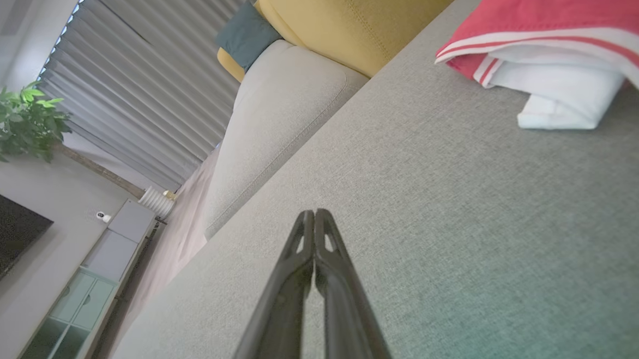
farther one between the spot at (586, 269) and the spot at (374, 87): The spot at (374, 87).
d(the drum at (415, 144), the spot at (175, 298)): Not in this picture.
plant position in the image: (22, 120)
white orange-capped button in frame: No.
